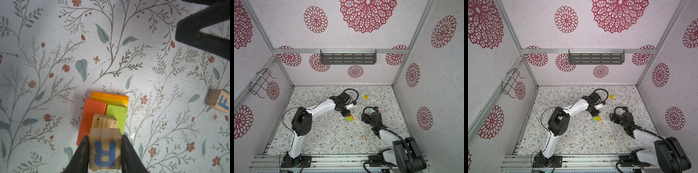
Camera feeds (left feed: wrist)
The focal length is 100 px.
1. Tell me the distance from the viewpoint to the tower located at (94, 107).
5.0in
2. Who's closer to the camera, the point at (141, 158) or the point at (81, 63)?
The point at (81, 63)
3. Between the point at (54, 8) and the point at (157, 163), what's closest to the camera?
The point at (54, 8)
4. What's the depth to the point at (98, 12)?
6.0in
